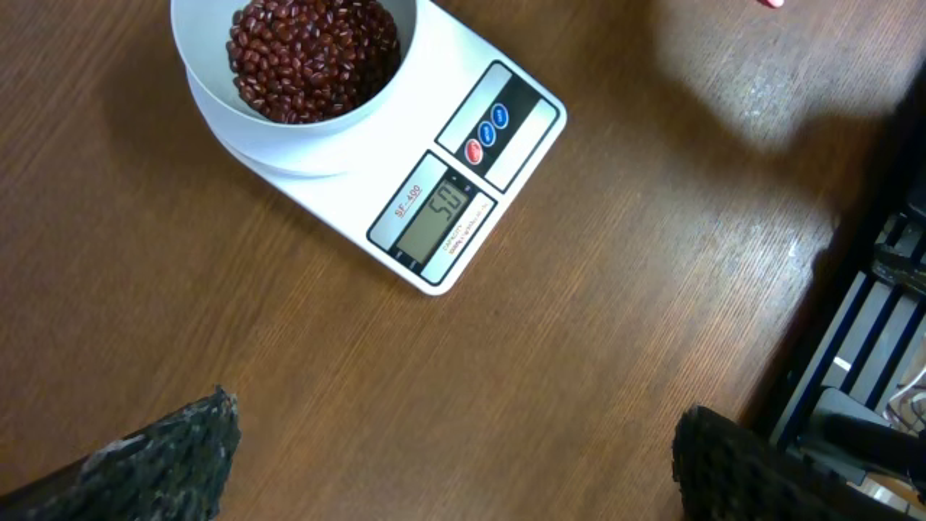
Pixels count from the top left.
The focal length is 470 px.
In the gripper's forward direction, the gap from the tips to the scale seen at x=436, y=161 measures 223 millimeters.
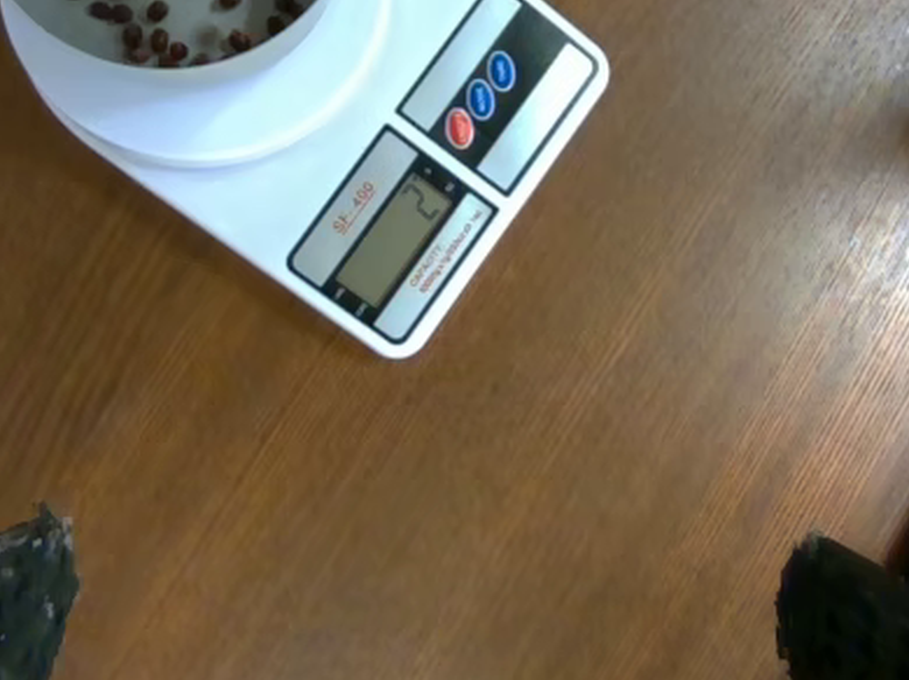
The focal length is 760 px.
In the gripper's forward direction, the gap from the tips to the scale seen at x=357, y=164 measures 217 millimeters.
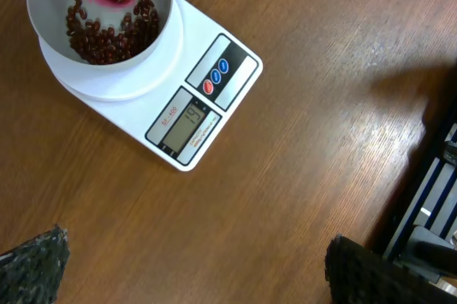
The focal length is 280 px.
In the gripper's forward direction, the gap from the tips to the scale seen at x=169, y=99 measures 217 millimeters.
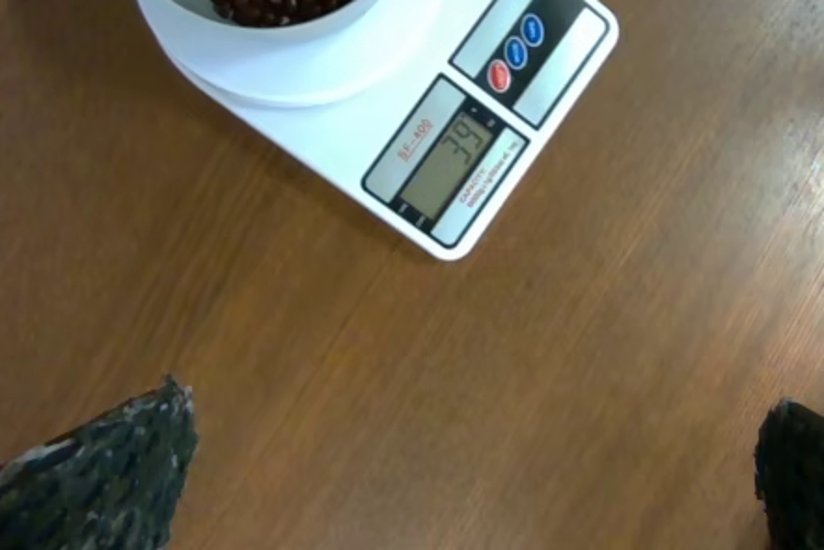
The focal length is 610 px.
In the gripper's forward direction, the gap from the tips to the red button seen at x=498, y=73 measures 231 millimeters.
